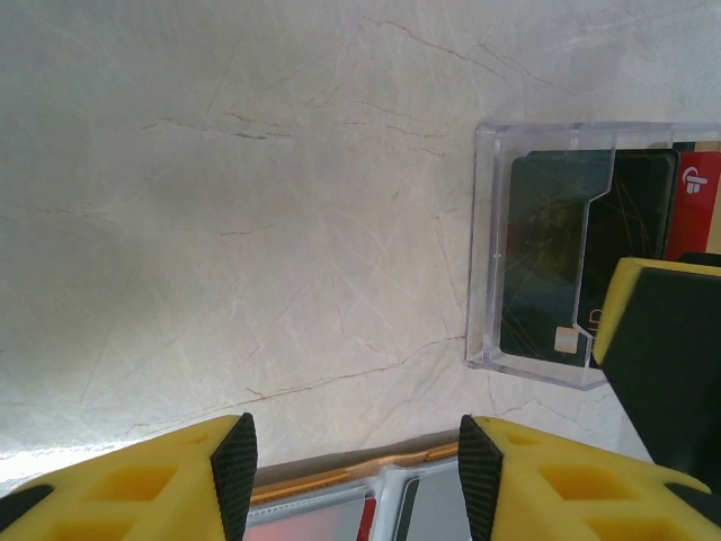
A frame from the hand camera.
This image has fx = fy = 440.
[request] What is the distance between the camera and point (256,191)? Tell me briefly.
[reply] Approximately 12.7cm.
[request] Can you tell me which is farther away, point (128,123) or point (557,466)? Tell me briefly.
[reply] Point (128,123) is further away.
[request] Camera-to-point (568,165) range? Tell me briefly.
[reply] Somewhere near 17.0cm.
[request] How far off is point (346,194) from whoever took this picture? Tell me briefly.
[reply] Close to 14.5cm.
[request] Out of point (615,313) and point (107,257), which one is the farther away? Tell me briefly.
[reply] Point (615,313) sits farther back.
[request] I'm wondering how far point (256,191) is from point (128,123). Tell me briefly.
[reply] Roughly 3.6cm in a straight line.
